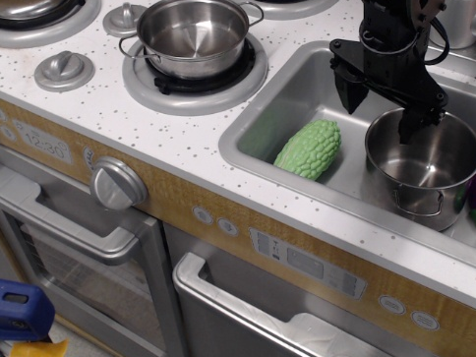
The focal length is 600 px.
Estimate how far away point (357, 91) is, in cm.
50.3
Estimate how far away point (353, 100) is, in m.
0.51
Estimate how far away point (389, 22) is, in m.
0.39
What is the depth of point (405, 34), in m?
0.40
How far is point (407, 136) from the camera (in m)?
0.48
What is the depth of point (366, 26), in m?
0.41
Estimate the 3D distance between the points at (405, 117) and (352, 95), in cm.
5.8
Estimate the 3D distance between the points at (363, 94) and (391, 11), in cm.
14.5
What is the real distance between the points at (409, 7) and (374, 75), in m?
0.09
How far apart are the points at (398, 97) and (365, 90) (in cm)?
6.0
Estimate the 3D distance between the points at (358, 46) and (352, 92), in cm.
4.3
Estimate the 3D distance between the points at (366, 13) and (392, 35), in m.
0.02
